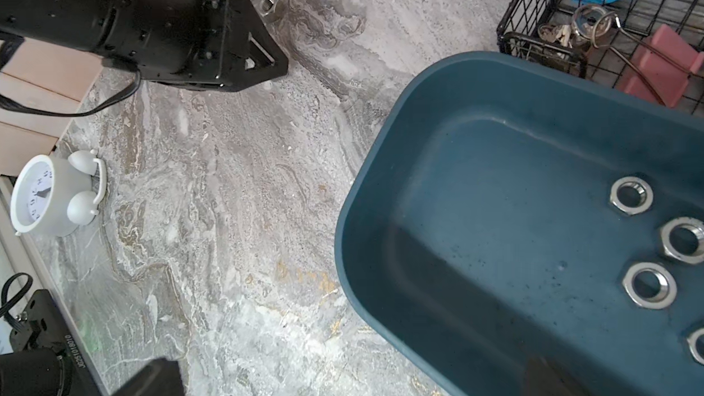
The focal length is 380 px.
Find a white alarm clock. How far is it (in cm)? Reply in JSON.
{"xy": [53, 201], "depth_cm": 41.8}
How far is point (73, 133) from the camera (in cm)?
49.5
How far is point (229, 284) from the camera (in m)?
0.342
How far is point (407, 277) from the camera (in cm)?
27.3
